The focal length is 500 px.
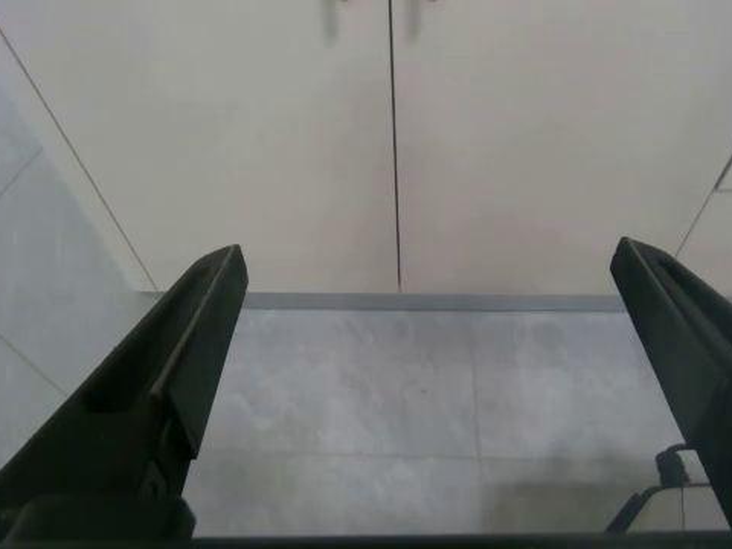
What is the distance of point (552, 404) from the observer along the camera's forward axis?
0.743 meters

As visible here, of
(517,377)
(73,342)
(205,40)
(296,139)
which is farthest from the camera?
(517,377)

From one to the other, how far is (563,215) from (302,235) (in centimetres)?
35.4

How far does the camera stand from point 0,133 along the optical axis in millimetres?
559

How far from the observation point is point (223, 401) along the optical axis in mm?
773

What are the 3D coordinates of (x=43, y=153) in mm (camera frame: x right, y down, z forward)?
(-382, -144, 614)

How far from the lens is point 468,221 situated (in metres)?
0.668

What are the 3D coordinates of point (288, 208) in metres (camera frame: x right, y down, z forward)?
(-0.100, -0.087, 0.664)

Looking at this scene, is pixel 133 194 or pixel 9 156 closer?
pixel 9 156

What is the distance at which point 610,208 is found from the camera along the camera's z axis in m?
0.636

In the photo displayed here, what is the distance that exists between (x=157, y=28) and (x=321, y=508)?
1.944 feet

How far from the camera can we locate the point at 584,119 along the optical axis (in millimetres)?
545

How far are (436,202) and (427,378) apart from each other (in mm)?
293

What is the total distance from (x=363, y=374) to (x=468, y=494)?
239mm

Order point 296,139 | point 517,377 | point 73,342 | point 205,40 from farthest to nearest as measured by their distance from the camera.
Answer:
point 517,377, point 73,342, point 296,139, point 205,40

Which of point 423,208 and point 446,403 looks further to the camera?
point 446,403

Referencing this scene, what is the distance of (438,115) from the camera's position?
0.551 m

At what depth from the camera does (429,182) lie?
621 millimetres

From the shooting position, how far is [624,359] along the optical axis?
2.592 ft

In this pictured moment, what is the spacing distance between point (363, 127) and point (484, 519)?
515 mm

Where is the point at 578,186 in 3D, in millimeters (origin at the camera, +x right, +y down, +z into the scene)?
(268, -111, 614)

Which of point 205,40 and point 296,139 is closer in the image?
point 205,40

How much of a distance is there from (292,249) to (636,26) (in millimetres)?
490
